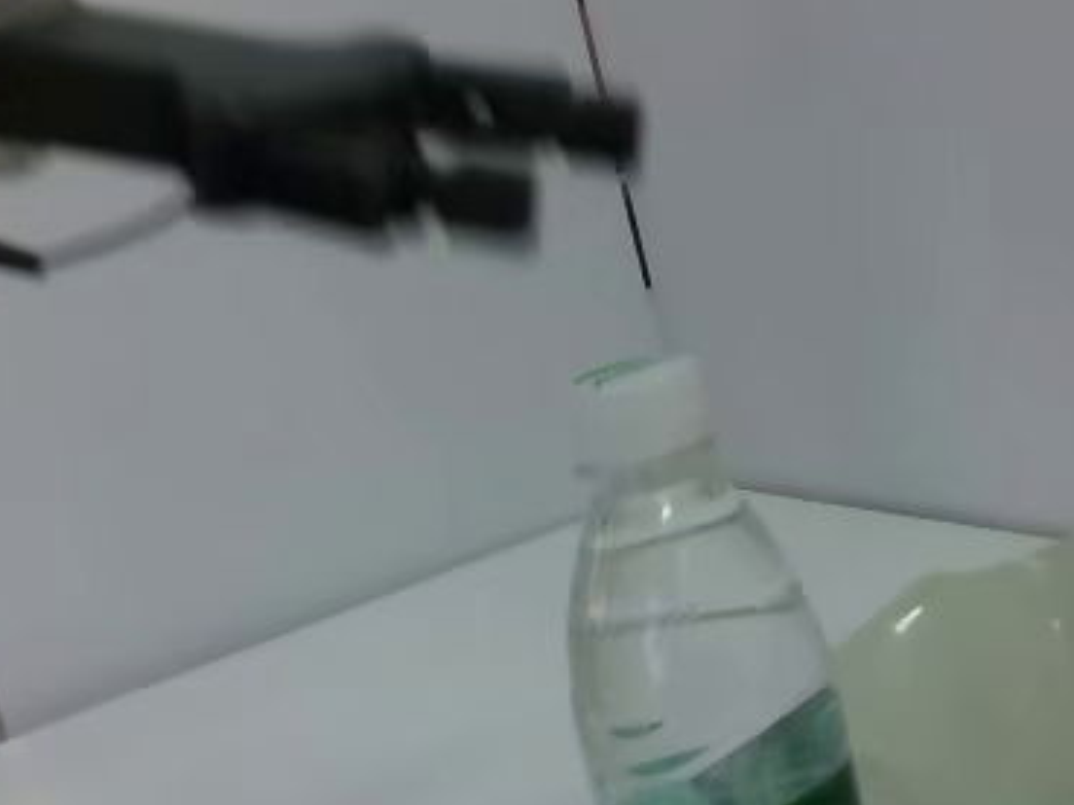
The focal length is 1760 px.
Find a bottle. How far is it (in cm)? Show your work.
Location: (710, 710)
Opposite edges: (592, 786), (844, 722)
Size in pixels = √((844 − 592)² + (786 − 722)²) = 260 px
True size ≈ 5.8 cm
Depth = focal length × true size / size in pixels = 1760 × 5.8 / 260 = 39.3 cm
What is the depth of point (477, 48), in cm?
93.6
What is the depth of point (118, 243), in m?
0.861
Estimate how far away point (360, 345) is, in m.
0.927
